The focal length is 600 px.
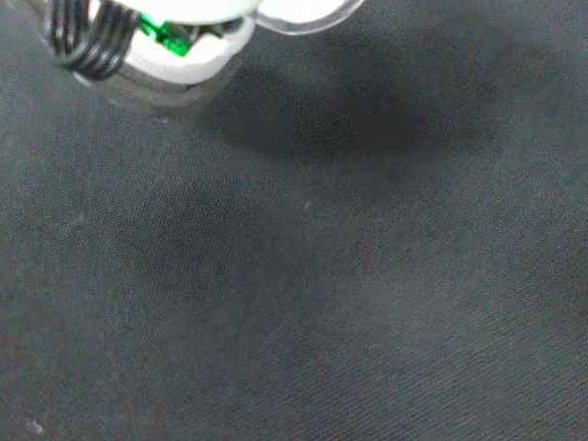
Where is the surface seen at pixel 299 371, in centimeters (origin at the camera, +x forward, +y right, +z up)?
(11.8, 0.1, -3.0)

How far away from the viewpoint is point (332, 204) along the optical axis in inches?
5.38

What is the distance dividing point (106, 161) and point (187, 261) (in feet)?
0.105

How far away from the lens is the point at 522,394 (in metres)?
0.119

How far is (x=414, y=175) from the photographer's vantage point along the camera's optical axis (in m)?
0.142

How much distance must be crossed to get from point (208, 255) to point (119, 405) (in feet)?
0.113

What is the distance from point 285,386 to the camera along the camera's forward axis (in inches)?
4.59

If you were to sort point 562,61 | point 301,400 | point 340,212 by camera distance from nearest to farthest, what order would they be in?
point 301,400
point 340,212
point 562,61

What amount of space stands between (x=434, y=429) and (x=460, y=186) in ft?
0.183

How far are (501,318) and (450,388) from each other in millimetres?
19

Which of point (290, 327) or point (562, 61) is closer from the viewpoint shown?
point (290, 327)

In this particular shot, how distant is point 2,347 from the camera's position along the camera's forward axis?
117mm

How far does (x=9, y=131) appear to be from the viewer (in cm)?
14.1

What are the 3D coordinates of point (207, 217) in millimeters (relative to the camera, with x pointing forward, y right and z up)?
(133, -19, 1)

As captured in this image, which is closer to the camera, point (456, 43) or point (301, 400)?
point (301, 400)

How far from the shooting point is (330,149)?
14.4 centimetres

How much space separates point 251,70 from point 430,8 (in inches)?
2.18

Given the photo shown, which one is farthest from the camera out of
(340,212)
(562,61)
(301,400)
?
(562,61)

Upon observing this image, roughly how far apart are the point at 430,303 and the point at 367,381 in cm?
2.2

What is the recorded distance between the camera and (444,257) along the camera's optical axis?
13.2 centimetres

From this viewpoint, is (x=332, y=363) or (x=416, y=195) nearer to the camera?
(x=332, y=363)

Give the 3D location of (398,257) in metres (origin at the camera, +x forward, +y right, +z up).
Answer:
(0.131, 0.023, -0.008)

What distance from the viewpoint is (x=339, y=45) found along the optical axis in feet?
0.527
